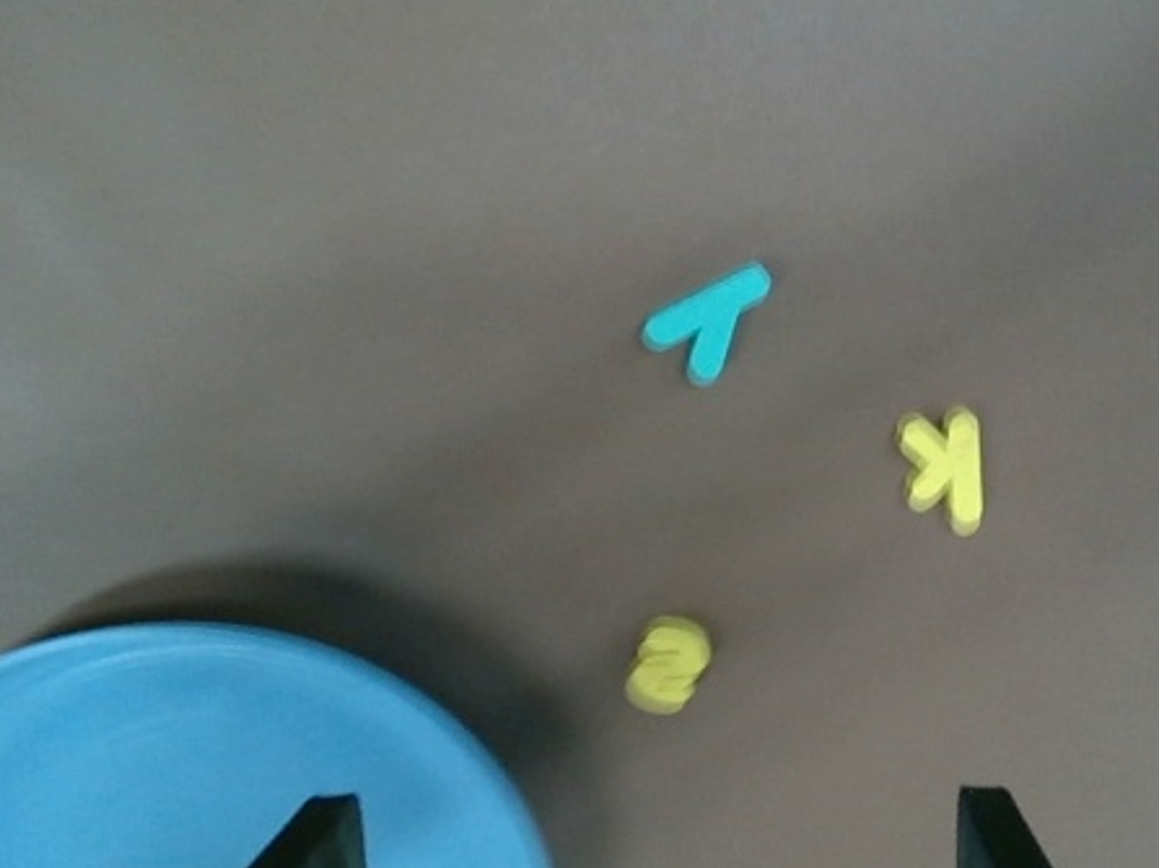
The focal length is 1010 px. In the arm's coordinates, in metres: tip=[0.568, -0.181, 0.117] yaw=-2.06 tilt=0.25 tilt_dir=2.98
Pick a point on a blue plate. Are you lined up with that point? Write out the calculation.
Blue plate: at (200, 807)
Going straight down, the gripper lands at: (655, 507)
Offset right in the image ~ -0.138 m
Offset up in the image ~ -0.085 m
Image right, in the arm's axes = (cos(yaw), sin(yaw)) = (cos(-2.06), sin(-2.06)) = (-0.470, -0.883)
Image up, in the arm's axes = (-sin(yaw), cos(yaw)) = (0.883, -0.470)
Move = offset right * image right + offset up * image up = -0.138 * (-0.470, -0.883) + (-0.085) * (0.883, -0.470) = (-0.010, 0.162) m
Target = tip + move = (0.568, -0.181) + (-0.010, 0.162) = (0.558, -0.019) m
Distance to move = sqrt((-0.010)**2 + 0.162**2) = 0.162 m
Lined up (within 0.02 m)? 0.162 >= 0.02, so no
